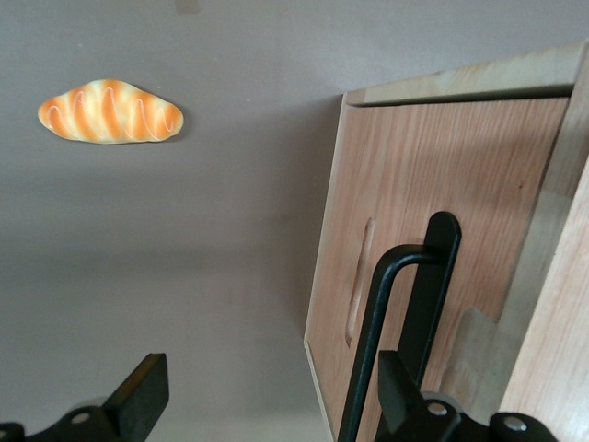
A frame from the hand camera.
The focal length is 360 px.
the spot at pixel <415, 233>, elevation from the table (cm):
23
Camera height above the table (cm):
43
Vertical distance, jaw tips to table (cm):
29
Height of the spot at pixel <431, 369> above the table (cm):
28
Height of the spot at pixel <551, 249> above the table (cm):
33
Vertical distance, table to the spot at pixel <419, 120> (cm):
20
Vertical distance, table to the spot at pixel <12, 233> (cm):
0
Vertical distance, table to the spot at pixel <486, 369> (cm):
32
